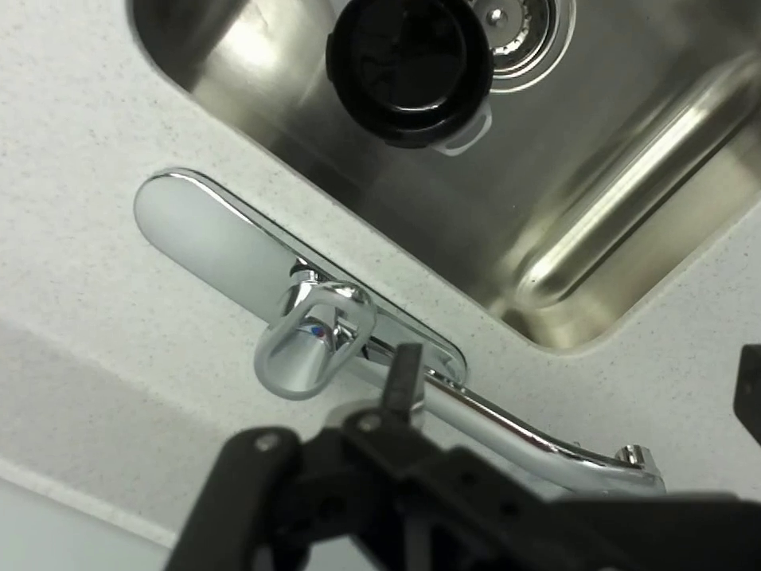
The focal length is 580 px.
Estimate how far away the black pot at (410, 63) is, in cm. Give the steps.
Physical size ≈ 11.6 cm
Edges: (327, 74), (492, 74)
Size in pixels = 492 - 327 = 165 px
Depth = focal length × physical size / size in pixels = 580 × 11.6 / 165 = 40.8 cm
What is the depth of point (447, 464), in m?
0.10
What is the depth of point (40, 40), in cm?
32.2
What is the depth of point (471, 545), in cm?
8.2
